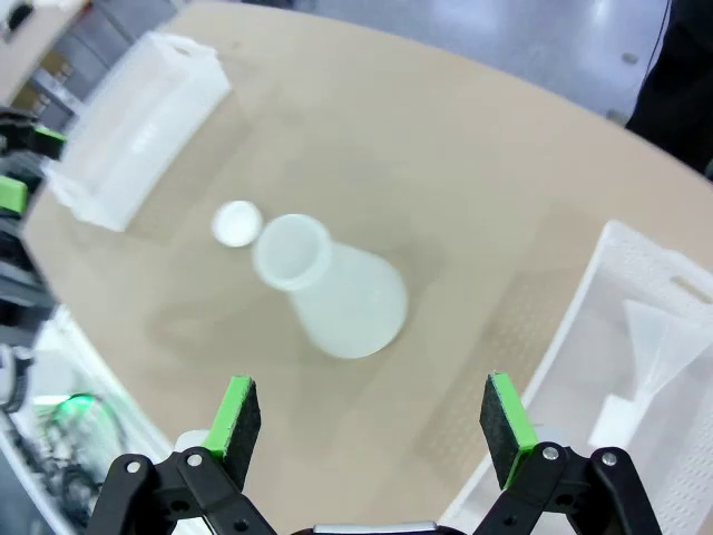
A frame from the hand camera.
Of pixel (84,477) and pixel (469,180), the lower depth value goes to pixel (469,180).
Going straight from pixel (510,162) to pixel (611,416) covers 28 centimeters.
From where the picture was taken, pixel (611,416) is about 31 centimeters away.
Between pixel (62,300) and pixel (510,162), the one lying at greater depth is pixel (62,300).
Pixel (321,177) has a depth from the camera of 45 centimeters.
